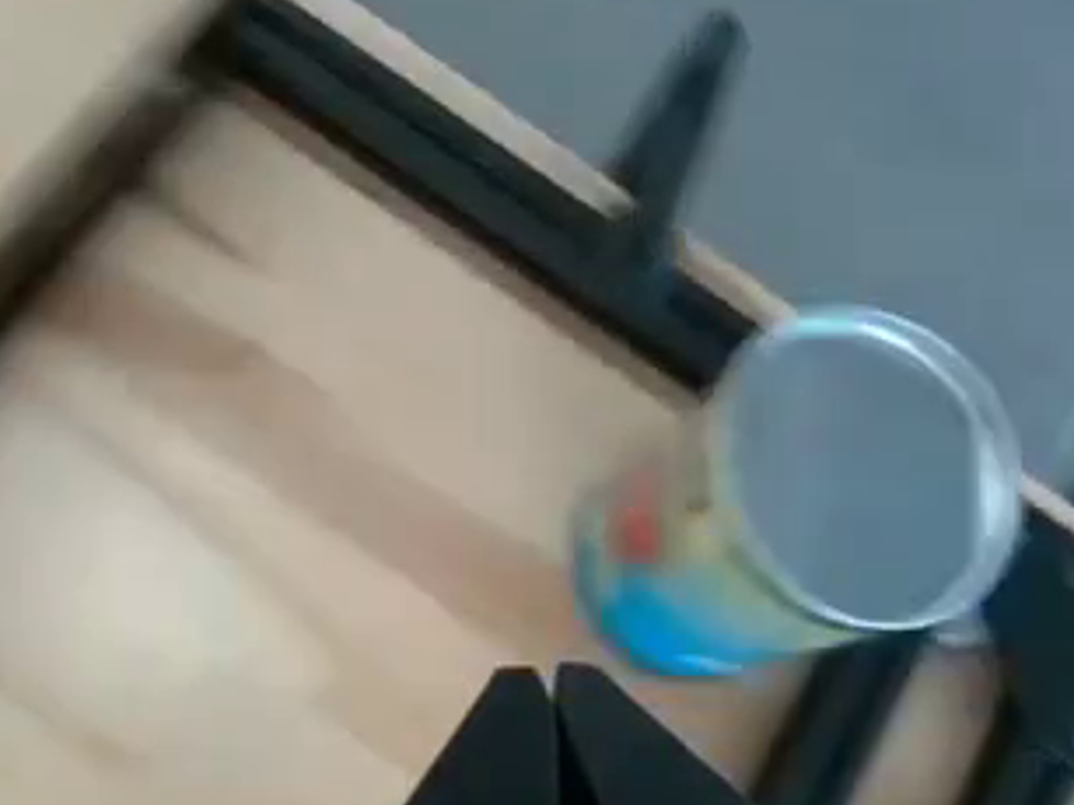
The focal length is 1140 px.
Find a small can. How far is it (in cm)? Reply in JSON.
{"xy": [806, 526], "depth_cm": 23.1}
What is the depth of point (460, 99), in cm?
34.2
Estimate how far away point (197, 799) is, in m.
0.29
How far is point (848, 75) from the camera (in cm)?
142.9
